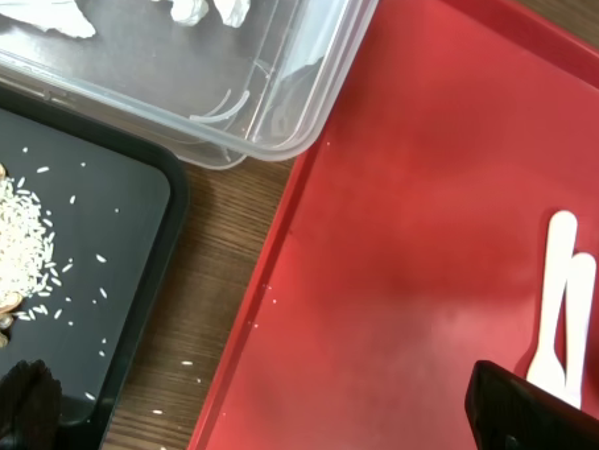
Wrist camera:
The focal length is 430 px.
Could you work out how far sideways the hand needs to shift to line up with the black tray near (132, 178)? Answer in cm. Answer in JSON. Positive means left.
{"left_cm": 7.6}
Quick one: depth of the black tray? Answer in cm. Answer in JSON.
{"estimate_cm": 24.9}
